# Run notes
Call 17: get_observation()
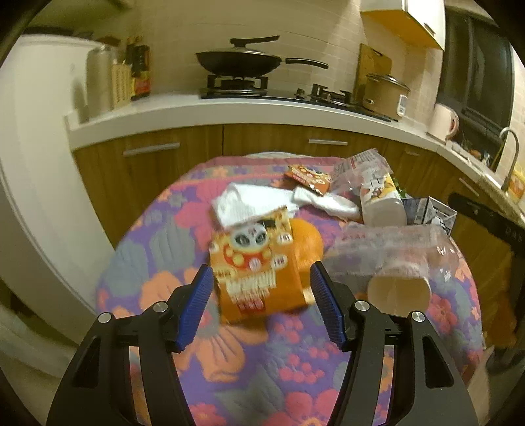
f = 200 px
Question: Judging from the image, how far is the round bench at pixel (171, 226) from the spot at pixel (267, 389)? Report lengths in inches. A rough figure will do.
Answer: Approximately 8 inches

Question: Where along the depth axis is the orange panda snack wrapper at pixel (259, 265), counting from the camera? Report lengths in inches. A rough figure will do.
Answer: Approximately 7 inches

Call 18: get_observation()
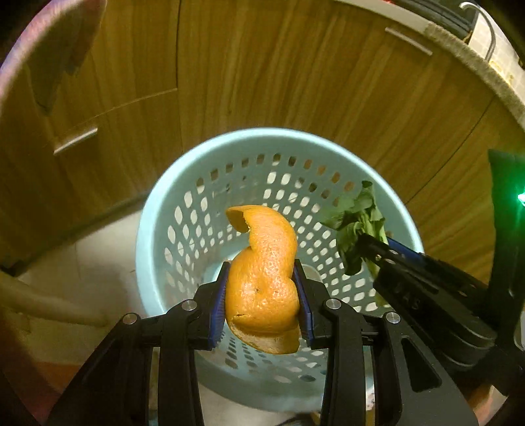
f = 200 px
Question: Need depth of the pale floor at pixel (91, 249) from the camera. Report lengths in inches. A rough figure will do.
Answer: Approximately 21 inches

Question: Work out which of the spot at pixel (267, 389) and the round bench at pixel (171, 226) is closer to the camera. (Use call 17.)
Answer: The spot at pixel (267, 389)

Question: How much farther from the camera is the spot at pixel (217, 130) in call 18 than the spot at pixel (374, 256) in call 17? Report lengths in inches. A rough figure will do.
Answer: 18 inches

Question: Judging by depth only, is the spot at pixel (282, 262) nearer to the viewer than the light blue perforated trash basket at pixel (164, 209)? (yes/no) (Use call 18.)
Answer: Yes

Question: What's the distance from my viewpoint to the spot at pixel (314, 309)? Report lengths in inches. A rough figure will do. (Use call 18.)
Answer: Approximately 3 inches

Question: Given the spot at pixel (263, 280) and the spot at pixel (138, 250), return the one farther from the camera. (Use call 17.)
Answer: The spot at pixel (138, 250)

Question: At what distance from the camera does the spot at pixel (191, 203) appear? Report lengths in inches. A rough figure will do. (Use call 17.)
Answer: Approximately 11 inches

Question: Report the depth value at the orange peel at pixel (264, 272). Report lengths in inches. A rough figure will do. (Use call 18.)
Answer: Approximately 4 inches

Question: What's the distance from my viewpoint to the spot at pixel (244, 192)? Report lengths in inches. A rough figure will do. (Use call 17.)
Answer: Approximately 11 inches

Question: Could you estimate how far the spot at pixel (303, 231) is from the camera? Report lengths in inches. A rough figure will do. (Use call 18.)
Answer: Approximately 13 inches

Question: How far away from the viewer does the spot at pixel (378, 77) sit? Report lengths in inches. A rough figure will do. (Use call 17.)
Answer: Approximately 29 inches

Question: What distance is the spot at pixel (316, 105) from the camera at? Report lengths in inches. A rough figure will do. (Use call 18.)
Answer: Approximately 24 inches

